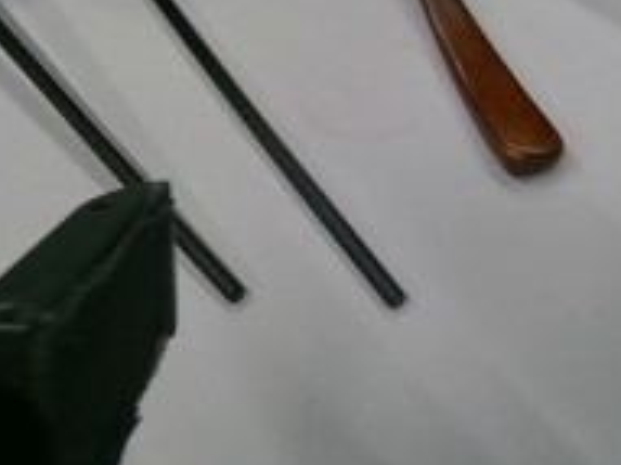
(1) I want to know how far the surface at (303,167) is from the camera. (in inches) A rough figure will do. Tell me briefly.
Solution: The surface at (303,167) has a depth from the camera of 7 inches.
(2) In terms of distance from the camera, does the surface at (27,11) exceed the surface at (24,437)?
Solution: yep
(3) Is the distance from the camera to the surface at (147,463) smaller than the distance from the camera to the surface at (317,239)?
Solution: yep
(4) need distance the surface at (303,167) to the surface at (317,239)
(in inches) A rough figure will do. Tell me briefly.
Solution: distance from the surface at (303,167) to the surface at (317,239) is roughly 1 inch
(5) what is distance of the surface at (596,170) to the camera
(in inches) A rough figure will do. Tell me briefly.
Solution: The surface at (596,170) sits 6 inches from the camera.
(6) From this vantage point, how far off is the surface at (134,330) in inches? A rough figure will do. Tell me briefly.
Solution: The surface at (134,330) sits 3 inches from the camera.
